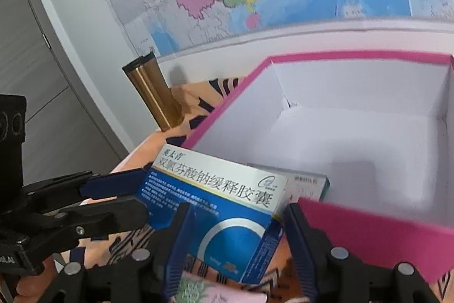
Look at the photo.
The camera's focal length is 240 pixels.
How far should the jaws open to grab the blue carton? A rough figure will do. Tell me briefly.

I'd put it at 6 centimetres.

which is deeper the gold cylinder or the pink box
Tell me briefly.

The gold cylinder is deeper.

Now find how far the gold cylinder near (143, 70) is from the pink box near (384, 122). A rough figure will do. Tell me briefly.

About 48 centimetres.

